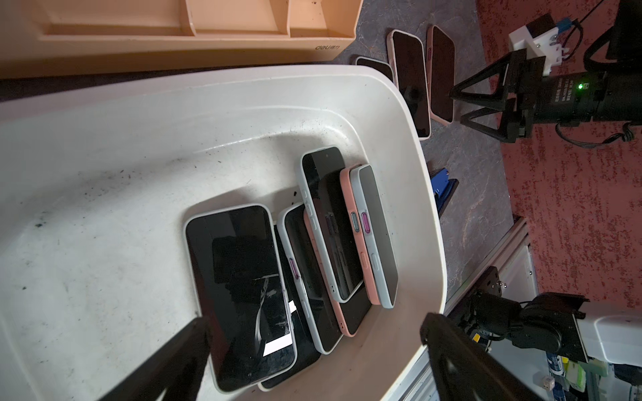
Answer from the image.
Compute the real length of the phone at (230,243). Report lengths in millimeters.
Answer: 152 mm.
